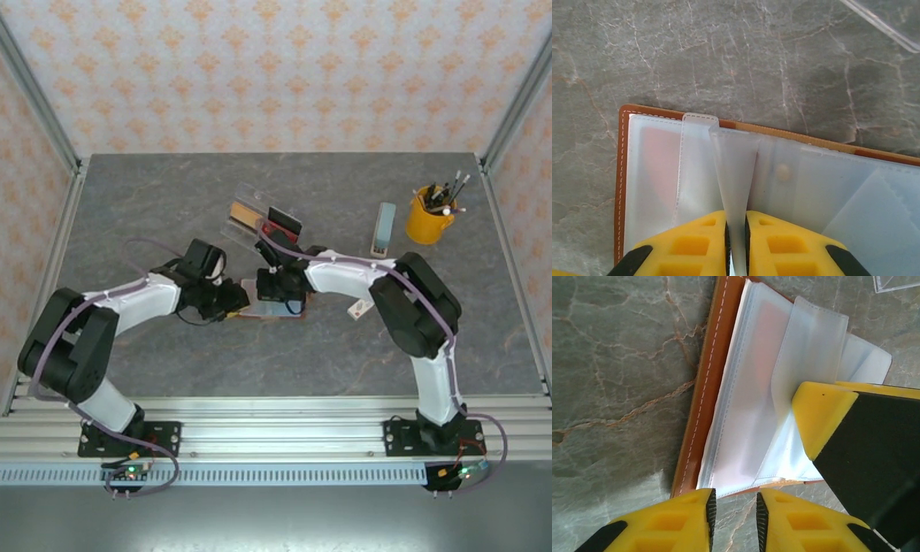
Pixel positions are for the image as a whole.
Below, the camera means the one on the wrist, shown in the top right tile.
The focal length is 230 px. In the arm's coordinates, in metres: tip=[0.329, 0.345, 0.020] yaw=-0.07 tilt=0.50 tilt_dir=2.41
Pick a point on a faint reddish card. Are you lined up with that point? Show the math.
Faint reddish card: at (658, 166)
Spot straight below the gripper: (739, 220)
Offset right in the image: about -0.040 m
Offset up in the image: about 0.019 m
Image right, in the arm's axes = (cos(yaw), sin(yaw)) = (cos(-0.07), sin(-0.07)) = (0.998, -0.070)
Image up, in the arm's axes = (-sin(yaw), cos(yaw)) = (0.070, 0.998)
Move = offset right * image right + offset up * image up = -0.040 * (0.998, -0.070) + 0.019 * (0.070, 0.998) = (-0.039, 0.022) m
New position = tip + move = (0.329, 0.345) + (-0.039, 0.022) = (0.290, 0.367) m
Length of the move = sqrt((-0.039)^2 + 0.022^2) = 0.045 m
Lined up (within 0.02 m)? 0.045 >= 0.02, so no
